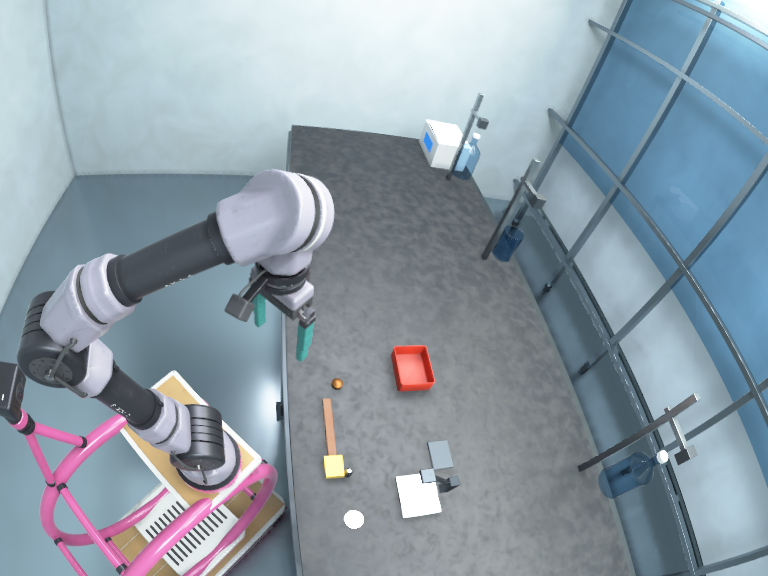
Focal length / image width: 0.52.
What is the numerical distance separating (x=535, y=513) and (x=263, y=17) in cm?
323.3

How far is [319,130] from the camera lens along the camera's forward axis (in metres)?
2.335

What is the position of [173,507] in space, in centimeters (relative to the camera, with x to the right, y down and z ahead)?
(-89.6, 93.4, 135.0)

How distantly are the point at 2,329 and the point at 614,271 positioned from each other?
4.537 meters

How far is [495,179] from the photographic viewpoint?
12.528 feet

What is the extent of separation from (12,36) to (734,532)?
5.671 m

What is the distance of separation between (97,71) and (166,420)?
313.8cm

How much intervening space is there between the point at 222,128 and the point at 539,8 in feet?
9.111

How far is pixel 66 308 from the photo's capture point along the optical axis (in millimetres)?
363

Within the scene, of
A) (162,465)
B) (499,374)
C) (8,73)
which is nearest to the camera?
(162,465)

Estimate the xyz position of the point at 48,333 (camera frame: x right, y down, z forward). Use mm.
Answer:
(-423, 57, 375)

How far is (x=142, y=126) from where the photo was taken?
2.721 meters

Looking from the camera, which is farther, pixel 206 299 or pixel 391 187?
pixel 206 299

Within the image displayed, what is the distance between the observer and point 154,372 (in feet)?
6.521

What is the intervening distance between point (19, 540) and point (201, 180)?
304.3 cm

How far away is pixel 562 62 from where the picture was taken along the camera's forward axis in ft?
9.370

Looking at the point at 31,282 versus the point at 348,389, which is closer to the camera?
the point at 348,389

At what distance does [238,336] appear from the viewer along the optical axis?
2.291 meters

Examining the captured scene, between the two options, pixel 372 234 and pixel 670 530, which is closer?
pixel 372 234

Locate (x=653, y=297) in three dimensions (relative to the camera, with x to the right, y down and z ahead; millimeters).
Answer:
(1787, 63, 2220)

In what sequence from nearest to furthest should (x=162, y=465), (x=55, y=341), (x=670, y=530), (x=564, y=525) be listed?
(x=55, y=341) < (x=162, y=465) < (x=564, y=525) < (x=670, y=530)

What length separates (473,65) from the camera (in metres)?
2.843

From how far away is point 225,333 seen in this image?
2.280 m
